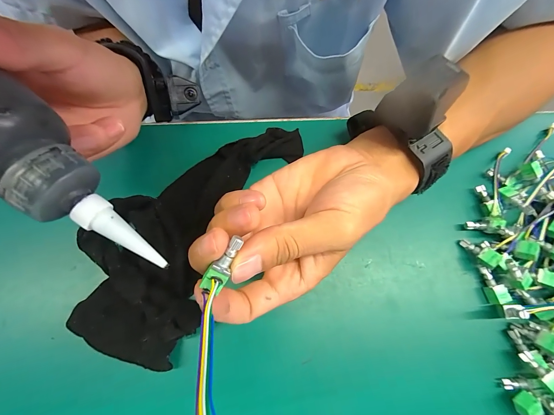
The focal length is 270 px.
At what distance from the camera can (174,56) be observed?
249mm

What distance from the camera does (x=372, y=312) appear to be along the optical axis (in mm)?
205

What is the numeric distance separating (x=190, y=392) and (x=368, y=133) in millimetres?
262

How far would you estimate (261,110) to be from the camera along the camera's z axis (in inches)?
13.50

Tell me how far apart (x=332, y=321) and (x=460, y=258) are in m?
0.122

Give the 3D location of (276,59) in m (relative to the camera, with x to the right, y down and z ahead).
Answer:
(0.000, -0.151, 0.273)

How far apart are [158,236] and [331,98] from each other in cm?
24.4

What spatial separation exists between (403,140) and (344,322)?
139 mm

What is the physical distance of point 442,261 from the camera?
22.4cm

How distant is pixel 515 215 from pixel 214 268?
0.800 feet

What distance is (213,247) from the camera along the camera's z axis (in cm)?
12.2

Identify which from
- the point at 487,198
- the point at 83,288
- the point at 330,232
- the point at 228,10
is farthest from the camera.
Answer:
the point at 83,288

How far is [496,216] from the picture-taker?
219mm

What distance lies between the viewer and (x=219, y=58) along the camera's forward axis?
269 millimetres

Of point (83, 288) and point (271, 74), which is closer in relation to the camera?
point (271, 74)

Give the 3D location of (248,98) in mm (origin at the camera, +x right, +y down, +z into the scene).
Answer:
(-35, -132, 325)

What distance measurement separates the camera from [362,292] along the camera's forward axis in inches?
8.24

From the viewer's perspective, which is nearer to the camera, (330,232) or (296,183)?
(330,232)

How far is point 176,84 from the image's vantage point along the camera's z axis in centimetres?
23.5

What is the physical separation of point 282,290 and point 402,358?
0.363 feet

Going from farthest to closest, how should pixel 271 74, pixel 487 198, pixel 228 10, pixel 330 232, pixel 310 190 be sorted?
pixel 271 74, pixel 487 198, pixel 228 10, pixel 310 190, pixel 330 232

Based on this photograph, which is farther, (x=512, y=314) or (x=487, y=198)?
(x=487, y=198)

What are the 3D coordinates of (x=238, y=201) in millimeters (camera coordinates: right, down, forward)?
(-21, -3, 144)
